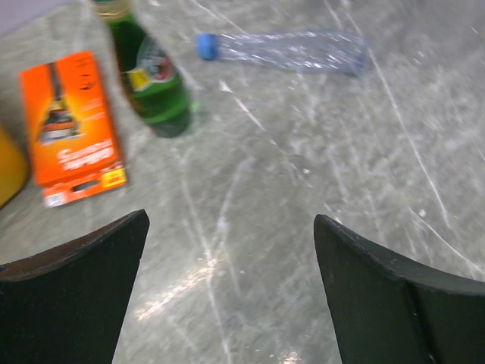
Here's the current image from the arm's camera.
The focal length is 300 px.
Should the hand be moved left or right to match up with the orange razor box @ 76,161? Left.
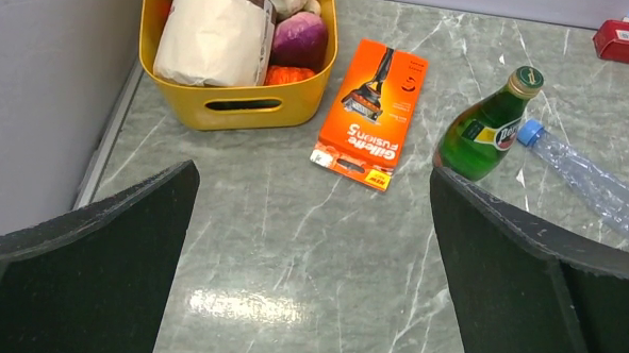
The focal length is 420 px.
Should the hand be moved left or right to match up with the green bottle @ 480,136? Right.
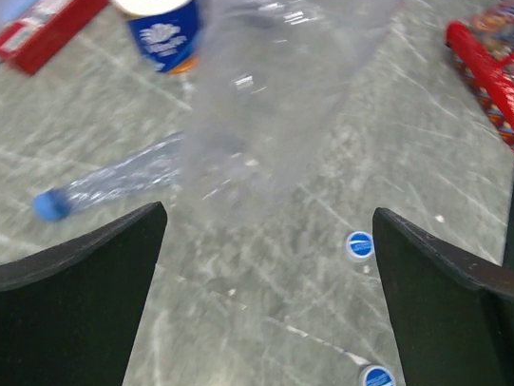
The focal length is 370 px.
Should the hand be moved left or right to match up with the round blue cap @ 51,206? Left.
